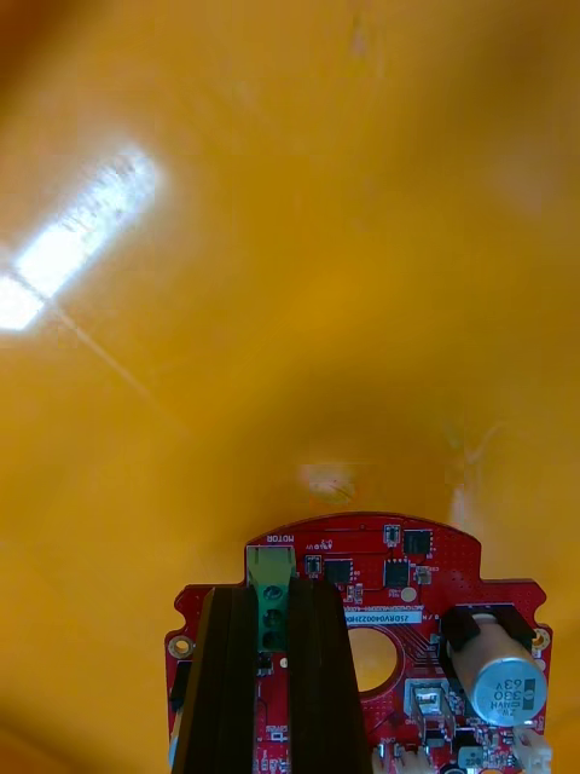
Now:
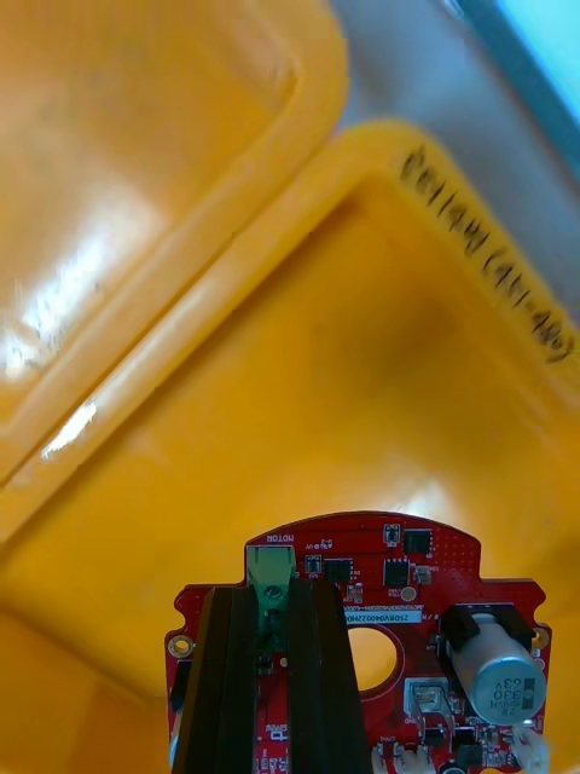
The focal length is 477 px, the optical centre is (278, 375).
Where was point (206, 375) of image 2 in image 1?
[93, 36]
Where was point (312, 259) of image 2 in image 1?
out of view
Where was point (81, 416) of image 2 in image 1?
out of view
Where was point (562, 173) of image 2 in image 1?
out of view
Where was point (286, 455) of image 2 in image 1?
[279, 266]
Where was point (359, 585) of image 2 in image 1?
moved
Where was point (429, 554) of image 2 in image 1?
moved
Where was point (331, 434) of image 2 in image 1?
[381, 220]
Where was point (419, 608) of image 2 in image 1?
moved
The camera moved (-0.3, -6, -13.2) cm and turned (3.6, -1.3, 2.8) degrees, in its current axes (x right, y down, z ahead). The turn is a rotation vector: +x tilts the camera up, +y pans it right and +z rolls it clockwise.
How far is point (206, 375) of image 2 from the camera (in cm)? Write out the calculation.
In image 1: (93, 36)
Lens distortion: small
Without the rotation = (93, 36) rotated by (-3.6, 1.3, -2.8) degrees = (98, 90)
Disparity in y = 90 − 375 = -285 px
Pixels from centre = 90 − 375 = -285 px
Depth = (focal length × move down − pixels from centre × move ahead) / disparity = (477 × (-6) − (-285) × (-13.2)) / (-285) = (-2862 − 3762) / (-285) = -6624 / (-285) = 23.2 cm
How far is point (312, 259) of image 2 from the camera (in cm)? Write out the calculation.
In image 1: out of view, so can't triangulate
Depth by eye ≈ 21.2 cm
